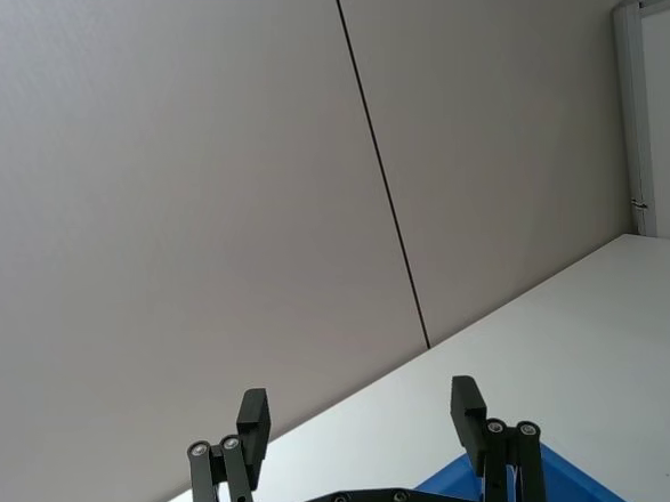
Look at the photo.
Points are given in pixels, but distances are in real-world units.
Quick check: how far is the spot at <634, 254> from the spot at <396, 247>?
15.7 inches
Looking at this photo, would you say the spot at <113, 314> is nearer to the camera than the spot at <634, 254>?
yep
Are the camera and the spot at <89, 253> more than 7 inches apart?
yep
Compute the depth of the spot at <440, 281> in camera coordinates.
24.1 inches
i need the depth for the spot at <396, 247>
22.6 inches
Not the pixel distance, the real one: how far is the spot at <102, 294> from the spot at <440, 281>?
16.1 inches
